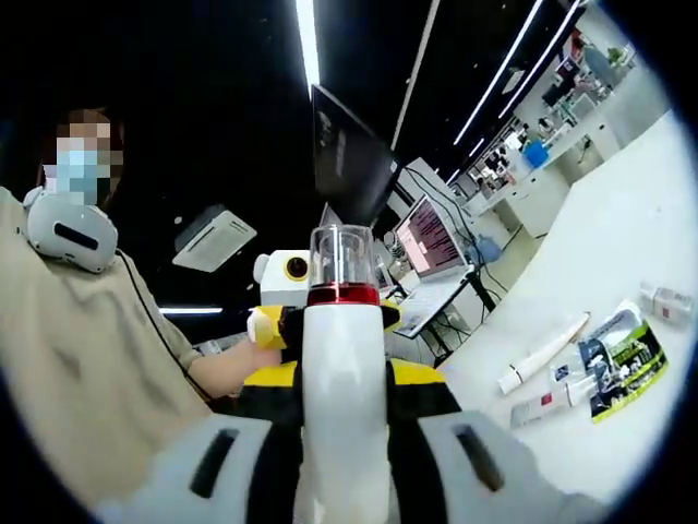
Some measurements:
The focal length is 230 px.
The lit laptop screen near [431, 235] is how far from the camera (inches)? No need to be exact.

approximately 25 inches

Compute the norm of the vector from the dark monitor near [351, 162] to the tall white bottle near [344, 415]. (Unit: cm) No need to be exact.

approximately 61 centimeters

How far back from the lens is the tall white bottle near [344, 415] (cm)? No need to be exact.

approximately 8 centimeters

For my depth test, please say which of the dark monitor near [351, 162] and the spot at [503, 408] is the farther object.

the dark monitor near [351, 162]

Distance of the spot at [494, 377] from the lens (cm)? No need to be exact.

approximately 30 centimeters

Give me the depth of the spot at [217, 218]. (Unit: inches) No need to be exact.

approximately 85 inches

